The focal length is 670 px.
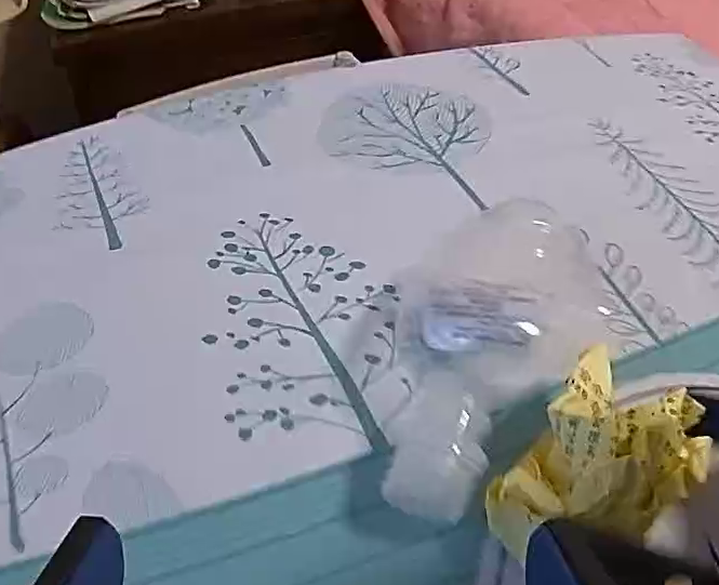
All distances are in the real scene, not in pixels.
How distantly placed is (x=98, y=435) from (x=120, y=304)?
0.201 feet

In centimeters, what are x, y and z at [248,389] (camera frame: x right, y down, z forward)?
(-3.9, 3.4, 23.4)

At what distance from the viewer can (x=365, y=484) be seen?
0.211m

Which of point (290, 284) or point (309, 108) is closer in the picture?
point (290, 284)

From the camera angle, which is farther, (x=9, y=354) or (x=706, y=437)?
(x=9, y=354)

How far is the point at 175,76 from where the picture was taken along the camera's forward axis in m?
0.902

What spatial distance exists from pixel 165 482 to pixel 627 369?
17.7 centimetres

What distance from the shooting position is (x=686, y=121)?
0.383 meters

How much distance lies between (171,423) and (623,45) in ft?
1.376

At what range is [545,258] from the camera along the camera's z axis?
286mm

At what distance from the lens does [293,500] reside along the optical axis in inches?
8.11

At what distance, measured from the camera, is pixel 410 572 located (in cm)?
19.1

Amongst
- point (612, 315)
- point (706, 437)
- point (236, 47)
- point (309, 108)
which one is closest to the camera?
point (706, 437)

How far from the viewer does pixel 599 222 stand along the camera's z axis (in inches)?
12.04

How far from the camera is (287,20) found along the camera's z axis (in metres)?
0.903

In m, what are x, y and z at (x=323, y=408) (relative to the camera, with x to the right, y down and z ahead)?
(-0.012, 0.040, 0.230)

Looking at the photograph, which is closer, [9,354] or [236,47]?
[9,354]

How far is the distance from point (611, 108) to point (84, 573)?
0.385 metres

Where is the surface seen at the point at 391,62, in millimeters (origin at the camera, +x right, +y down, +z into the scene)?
(21, -144, 400)

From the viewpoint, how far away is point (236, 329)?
252 mm

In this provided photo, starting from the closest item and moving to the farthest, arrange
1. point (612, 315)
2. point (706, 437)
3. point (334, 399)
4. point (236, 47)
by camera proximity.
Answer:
point (706, 437)
point (334, 399)
point (612, 315)
point (236, 47)

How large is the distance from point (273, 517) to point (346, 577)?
0.031 meters

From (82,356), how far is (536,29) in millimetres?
686
